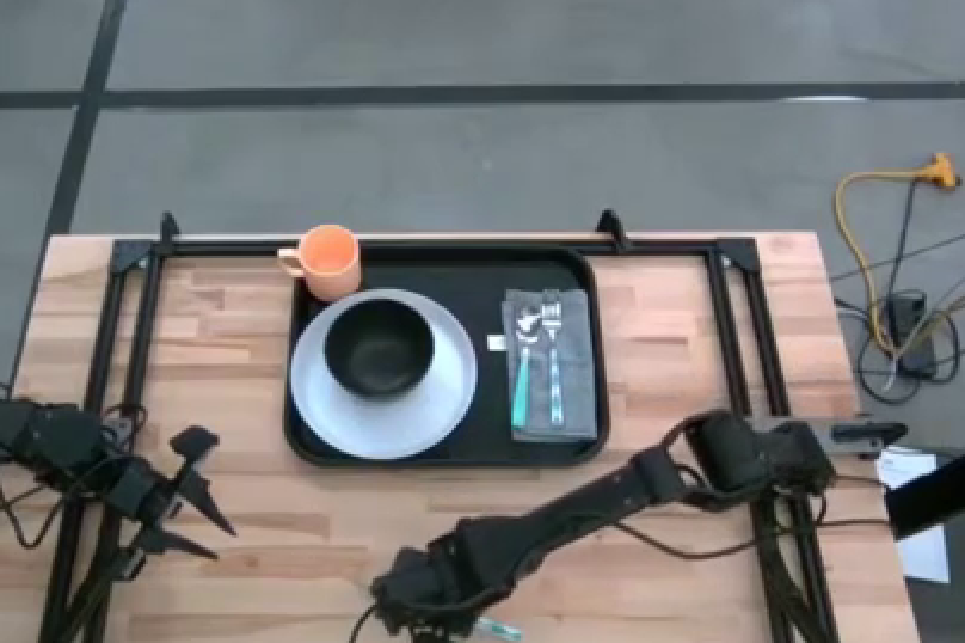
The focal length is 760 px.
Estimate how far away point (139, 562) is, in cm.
86.3
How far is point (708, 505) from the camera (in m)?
0.70
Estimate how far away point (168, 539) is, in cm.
82.7
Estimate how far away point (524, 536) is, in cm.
73.2
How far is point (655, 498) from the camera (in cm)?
68.1
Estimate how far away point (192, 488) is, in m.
0.83
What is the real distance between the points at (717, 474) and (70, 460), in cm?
63.0
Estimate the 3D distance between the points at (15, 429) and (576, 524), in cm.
61.5
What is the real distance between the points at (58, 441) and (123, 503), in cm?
9.0
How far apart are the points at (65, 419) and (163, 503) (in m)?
0.14
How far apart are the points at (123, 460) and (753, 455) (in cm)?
65.4
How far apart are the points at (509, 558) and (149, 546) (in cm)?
38.6
